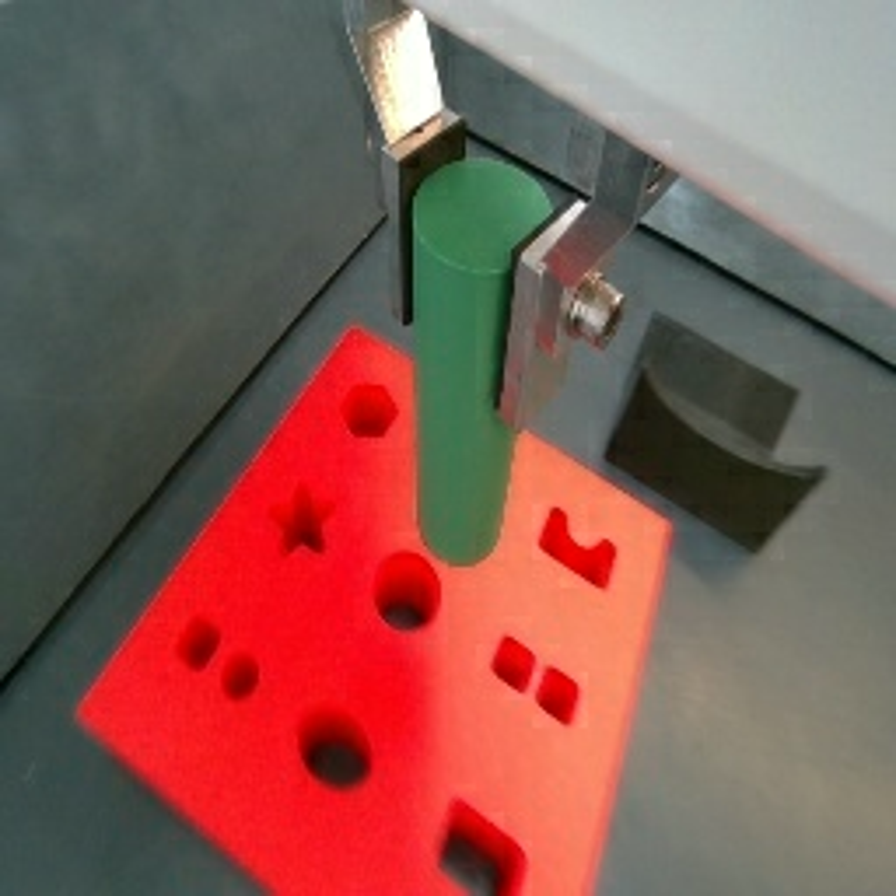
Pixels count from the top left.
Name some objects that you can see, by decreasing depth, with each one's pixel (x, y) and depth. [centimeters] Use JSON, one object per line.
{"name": "black curved block", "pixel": [701, 425], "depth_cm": 43.6}
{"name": "red board with holes", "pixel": [341, 708], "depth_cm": 26.1}

